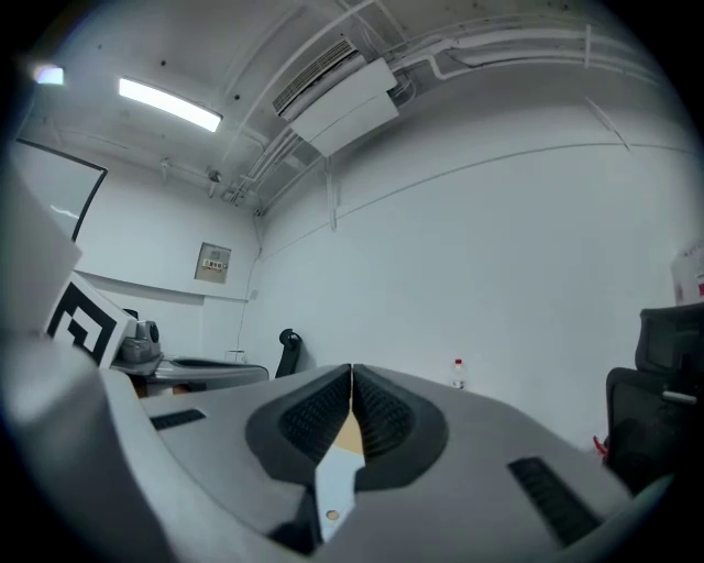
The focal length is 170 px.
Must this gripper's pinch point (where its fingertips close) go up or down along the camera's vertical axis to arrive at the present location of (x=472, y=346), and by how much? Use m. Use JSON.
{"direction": "down", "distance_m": 0.283}

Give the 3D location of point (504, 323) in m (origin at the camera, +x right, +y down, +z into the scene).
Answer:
(0.747, 0.208, 0.646)

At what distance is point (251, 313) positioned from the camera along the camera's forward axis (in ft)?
7.675

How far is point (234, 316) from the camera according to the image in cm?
215.7

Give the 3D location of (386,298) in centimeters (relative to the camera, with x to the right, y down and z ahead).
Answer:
(21.3, 10.9, 107.3)

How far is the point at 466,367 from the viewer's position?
711mm

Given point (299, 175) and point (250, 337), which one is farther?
point (250, 337)

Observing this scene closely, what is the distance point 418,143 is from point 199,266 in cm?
300.5

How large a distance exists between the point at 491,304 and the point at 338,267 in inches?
43.39

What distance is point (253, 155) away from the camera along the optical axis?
169.8 centimetres

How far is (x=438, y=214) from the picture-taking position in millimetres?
951

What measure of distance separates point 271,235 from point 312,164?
1.250 m

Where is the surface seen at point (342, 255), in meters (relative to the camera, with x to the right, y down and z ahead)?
(-0.098, -0.223, 1.380)

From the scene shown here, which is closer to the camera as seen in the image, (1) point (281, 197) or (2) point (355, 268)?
(2) point (355, 268)

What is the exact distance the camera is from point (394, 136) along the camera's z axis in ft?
4.295

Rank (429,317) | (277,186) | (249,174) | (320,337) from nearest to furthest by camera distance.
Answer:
(429,317) < (320,337) < (249,174) < (277,186)

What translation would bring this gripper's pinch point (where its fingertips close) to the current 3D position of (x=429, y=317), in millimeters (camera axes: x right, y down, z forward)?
(437, 148, 782)

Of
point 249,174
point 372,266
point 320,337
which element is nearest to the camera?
point 372,266

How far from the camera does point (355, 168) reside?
155.1 centimetres

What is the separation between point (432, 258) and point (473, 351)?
0.563 meters

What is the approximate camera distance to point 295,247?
6.145 ft

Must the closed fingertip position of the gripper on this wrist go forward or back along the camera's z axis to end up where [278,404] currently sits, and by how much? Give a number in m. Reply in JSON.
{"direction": "back", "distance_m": 0.043}

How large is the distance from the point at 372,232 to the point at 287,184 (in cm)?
172.4

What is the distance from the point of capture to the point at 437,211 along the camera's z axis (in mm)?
957

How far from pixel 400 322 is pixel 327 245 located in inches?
38.21

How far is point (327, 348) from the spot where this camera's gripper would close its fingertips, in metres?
1.314

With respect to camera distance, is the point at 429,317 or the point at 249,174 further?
the point at 249,174
